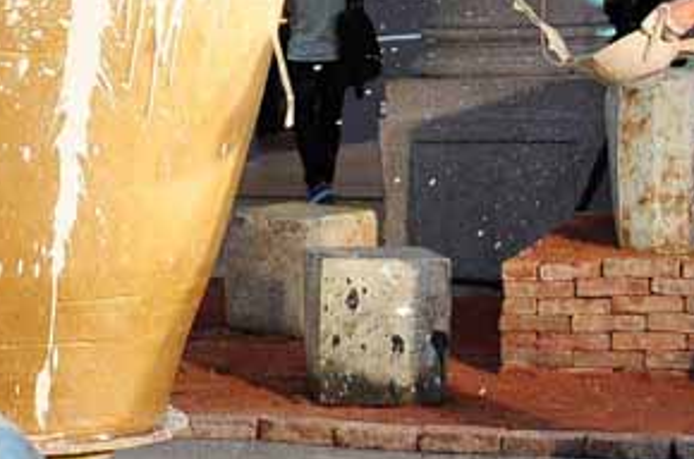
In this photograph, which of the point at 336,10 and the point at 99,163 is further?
the point at 336,10

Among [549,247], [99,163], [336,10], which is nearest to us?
[99,163]

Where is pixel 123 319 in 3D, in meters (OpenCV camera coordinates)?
(-0.46, 0.19, 5.28)

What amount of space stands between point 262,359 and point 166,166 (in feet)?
11.9

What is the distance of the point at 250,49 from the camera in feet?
17.4

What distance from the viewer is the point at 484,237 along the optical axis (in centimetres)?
1043

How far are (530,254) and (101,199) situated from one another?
3495 mm

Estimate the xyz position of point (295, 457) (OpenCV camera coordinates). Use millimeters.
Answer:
(-143, 631, 7108)

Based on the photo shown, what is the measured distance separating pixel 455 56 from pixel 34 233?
550 centimetres

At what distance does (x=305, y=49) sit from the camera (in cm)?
1288

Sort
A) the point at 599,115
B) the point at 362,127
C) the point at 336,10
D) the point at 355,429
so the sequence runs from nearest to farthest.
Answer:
1. the point at 355,429
2. the point at 599,115
3. the point at 336,10
4. the point at 362,127

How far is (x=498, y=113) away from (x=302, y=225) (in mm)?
1449

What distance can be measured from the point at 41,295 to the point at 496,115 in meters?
5.34

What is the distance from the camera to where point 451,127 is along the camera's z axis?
10374mm

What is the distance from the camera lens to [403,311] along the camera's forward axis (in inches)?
306

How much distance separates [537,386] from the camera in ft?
26.6

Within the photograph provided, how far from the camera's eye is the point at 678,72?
8682 millimetres

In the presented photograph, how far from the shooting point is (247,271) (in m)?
9.44

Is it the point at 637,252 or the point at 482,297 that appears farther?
the point at 482,297

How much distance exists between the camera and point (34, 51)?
16.4 feet

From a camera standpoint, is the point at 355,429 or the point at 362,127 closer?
the point at 355,429

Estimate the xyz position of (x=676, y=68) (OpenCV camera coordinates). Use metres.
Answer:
(1.11, -0.55, 8.72)

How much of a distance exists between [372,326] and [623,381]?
3.04 feet
